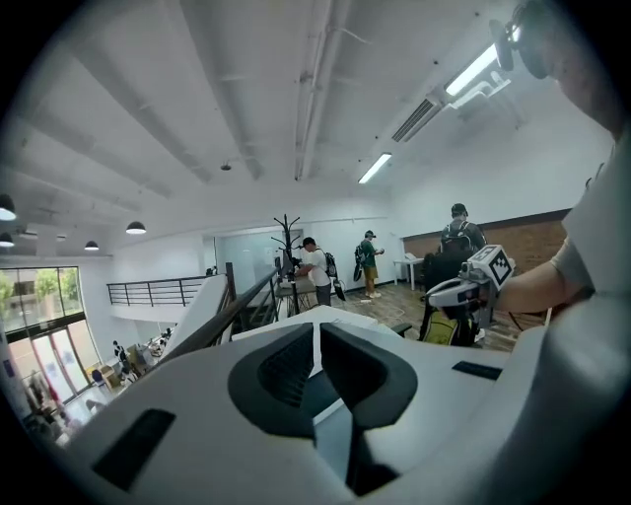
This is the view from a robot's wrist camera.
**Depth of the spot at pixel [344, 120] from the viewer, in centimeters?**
204.3 centimeters

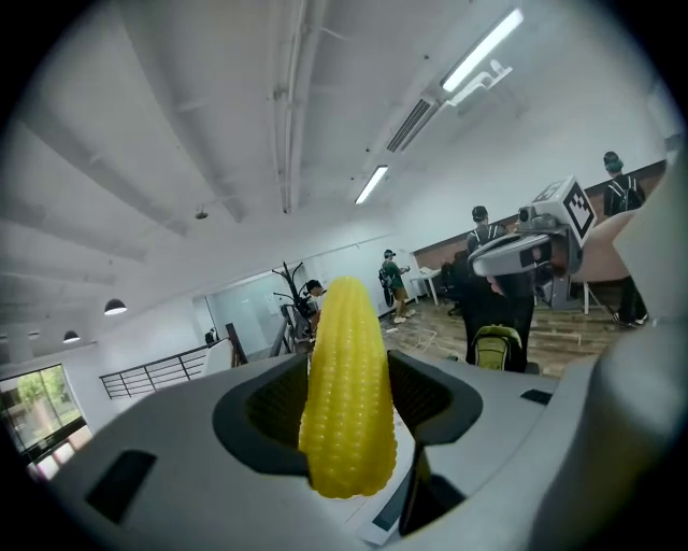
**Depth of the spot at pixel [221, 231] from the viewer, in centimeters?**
328.4 centimeters

